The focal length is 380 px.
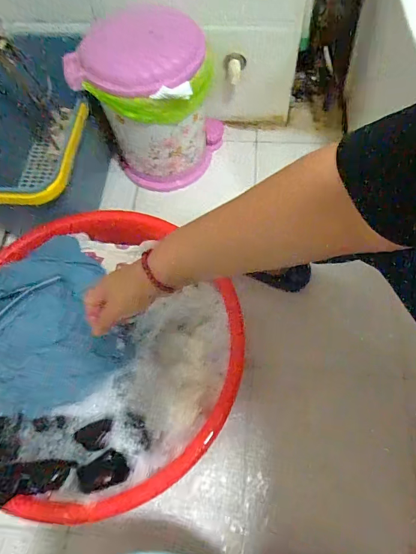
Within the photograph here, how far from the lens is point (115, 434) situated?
588 mm

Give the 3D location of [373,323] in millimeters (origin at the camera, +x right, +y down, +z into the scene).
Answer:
(326, 92, 733)

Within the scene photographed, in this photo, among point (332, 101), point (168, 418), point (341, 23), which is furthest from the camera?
point (332, 101)

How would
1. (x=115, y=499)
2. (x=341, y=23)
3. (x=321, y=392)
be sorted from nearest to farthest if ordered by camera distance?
1. (x=115, y=499)
2. (x=321, y=392)
3. (x=341, y=23)

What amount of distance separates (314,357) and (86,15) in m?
0.889

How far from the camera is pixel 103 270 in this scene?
2.171 ft

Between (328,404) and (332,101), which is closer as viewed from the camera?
(328,404)

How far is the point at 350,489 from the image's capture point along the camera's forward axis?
2.239ft

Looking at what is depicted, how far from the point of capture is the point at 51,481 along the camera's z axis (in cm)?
56.2

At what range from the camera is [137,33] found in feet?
2.179

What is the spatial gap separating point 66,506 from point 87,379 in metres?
0.173

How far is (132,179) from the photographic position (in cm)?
97.1

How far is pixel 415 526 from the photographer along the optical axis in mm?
640

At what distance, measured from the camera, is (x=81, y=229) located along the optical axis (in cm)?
72.9

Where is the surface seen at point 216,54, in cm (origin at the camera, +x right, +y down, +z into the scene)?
(2.0, -51.2, 84.4)

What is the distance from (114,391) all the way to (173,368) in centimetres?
9.8

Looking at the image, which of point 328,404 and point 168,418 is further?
point 328,404

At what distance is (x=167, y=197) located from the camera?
112.9cm

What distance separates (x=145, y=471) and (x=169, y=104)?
2.055 feet

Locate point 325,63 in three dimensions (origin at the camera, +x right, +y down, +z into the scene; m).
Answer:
(0.315, -0.572, 0.974)

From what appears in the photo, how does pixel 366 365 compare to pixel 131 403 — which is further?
pixel 366 365

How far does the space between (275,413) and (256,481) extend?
0.120 meters

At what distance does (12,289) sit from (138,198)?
1.863 ft
